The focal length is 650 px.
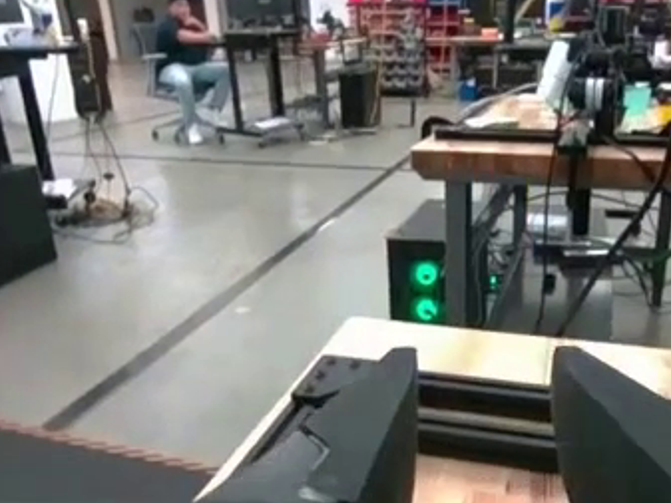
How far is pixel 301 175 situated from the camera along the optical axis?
445.4 centimetres

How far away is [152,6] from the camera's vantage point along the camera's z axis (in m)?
5.377

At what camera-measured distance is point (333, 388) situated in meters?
0.470

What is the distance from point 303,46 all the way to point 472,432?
5.043m

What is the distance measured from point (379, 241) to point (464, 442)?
2.840m

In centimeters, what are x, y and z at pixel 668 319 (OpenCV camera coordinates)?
(115.9, 23.6, 209.4)

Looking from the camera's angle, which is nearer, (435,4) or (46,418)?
(46,418)

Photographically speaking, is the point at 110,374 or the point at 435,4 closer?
the point at 110,374

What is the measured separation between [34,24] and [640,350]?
3972mm

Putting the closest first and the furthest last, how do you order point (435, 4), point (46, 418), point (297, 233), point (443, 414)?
1. point (443, 414)
2. point (46, 418)
3. point (297, 233)
4. point (435, 4)

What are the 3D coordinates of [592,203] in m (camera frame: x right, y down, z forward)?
(1.191, -0.223, 2.853)

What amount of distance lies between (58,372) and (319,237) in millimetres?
1445

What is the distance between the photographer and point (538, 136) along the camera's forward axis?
4.590 ft

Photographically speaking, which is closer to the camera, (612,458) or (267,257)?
(612,458)

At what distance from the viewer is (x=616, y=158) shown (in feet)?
3.953

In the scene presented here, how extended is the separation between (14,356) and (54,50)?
185.5 centimetres

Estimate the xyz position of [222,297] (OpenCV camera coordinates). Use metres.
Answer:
(-0.455, 0.193, 2.781)

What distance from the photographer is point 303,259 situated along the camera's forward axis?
309.8 centimetres

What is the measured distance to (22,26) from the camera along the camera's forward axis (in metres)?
3.700

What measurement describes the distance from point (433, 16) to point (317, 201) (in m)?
2.148

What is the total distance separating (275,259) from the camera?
3125 mm

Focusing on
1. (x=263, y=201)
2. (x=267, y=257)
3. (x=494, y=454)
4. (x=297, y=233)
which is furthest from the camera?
(x=263, y=201)

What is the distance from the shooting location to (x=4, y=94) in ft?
12.875
